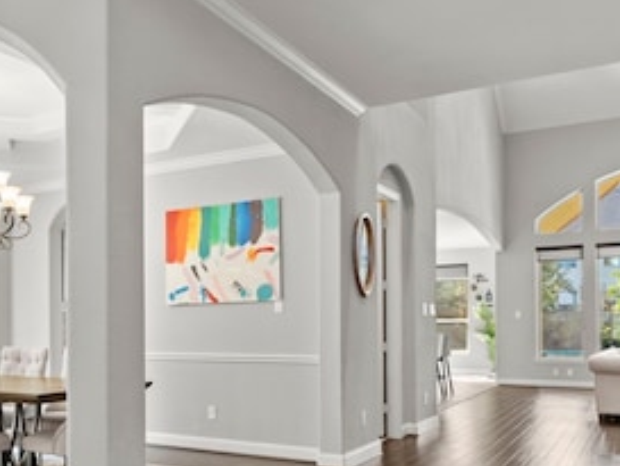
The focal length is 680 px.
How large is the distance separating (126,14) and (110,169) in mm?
710

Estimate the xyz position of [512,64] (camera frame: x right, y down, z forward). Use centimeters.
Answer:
(133, -111, 514)

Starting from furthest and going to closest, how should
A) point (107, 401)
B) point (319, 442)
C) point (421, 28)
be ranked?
point (319, 442) > point (421, 28) > point (107, 401)

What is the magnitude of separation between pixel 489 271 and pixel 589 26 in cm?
1067

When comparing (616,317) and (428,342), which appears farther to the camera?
(616,317)

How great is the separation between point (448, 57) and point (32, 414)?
426 cm

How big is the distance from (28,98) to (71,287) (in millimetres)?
4133

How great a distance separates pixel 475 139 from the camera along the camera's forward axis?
1079 cm

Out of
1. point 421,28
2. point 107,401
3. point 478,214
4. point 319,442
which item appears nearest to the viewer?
point 107,401

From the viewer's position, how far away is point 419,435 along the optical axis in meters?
6.73

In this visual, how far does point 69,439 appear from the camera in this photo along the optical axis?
2.73 metres

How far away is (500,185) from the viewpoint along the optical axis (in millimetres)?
12661

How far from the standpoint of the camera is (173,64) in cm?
345

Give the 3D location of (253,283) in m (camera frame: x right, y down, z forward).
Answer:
(-0.50, 0.43, 5.75)

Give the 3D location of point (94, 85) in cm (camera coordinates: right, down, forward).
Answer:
(-93, -62, 291)

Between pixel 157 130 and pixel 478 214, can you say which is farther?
pixel 478 214

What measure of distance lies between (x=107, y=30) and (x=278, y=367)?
3333mm

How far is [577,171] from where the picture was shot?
12.5m

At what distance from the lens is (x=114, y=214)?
2.93m

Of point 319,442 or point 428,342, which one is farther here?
point 428,342

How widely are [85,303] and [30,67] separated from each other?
11.4ft

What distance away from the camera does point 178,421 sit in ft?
19.3

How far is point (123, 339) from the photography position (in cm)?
292
